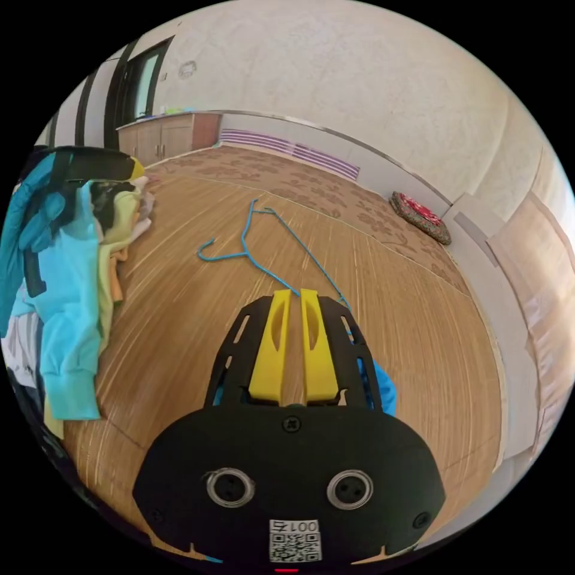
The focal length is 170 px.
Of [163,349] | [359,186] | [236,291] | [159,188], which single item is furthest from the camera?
[359,186]

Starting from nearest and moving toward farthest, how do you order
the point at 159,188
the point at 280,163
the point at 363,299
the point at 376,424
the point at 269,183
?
the point at 376,424, the point at 363,299, the point at 159,188, the point at 269,183, the point at 280,163

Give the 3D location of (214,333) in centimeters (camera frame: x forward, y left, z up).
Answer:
(21.4, 10.3, -5.6)

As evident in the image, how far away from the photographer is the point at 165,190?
412 millimetres

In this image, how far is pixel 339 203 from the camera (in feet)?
2.239

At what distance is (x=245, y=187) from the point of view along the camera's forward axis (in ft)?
1.752

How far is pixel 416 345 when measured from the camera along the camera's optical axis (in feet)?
1.008

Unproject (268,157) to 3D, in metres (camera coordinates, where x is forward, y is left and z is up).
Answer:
(0.972, 0.157, 0.958)

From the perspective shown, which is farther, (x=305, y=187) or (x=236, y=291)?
(x=305, y=187)

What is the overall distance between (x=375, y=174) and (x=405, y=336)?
132.6 centimetres

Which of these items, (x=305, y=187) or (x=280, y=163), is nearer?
(x=305, y=187)

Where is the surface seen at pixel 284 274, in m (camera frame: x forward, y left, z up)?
(0.319, 0.010, 0.033)

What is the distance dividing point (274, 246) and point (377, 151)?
1314 mm

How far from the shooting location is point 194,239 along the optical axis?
30.9 cm

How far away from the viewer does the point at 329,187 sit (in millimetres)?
824

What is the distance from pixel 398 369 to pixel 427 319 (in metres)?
0.225

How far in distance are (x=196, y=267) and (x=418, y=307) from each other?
1.796 ft

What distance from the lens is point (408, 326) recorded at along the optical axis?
33.5 centimetres

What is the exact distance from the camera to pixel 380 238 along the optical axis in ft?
1.941

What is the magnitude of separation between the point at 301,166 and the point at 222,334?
1.255 metres

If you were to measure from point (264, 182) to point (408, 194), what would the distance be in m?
1.249

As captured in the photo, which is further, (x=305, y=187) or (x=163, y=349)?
(x=305, y=187)

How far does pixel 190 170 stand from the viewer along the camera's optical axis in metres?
0.571
